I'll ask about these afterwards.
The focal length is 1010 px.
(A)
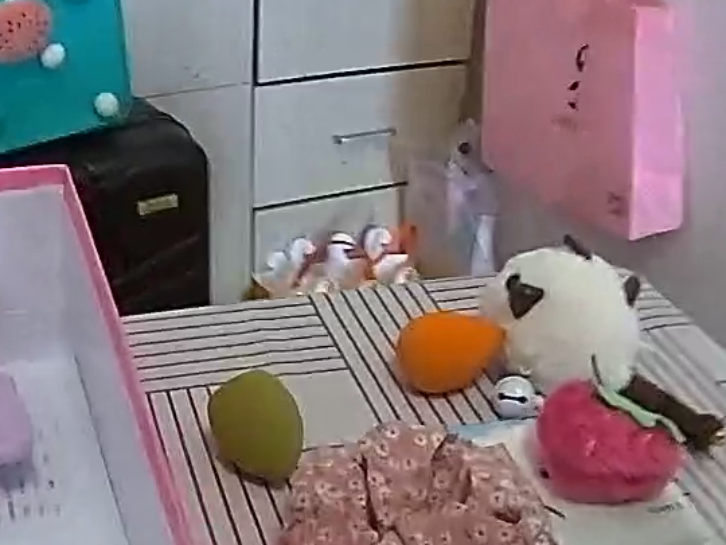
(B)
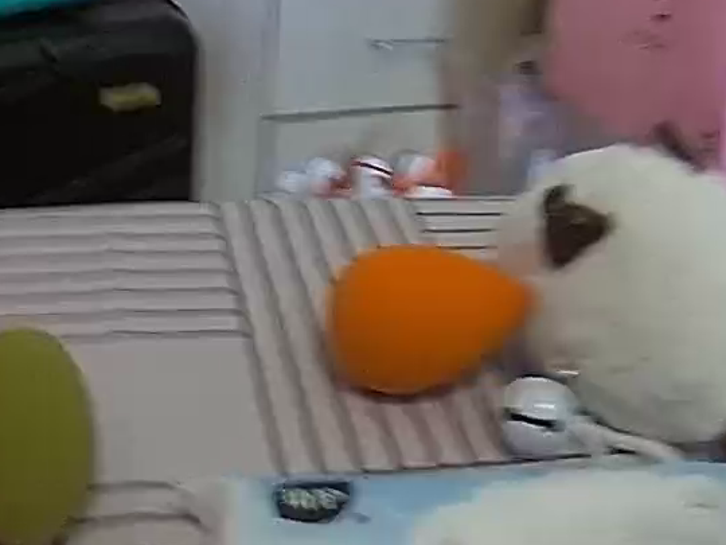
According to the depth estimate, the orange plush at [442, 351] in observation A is 476 millimetres from the camera.
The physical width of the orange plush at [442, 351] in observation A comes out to 52 millimetres.
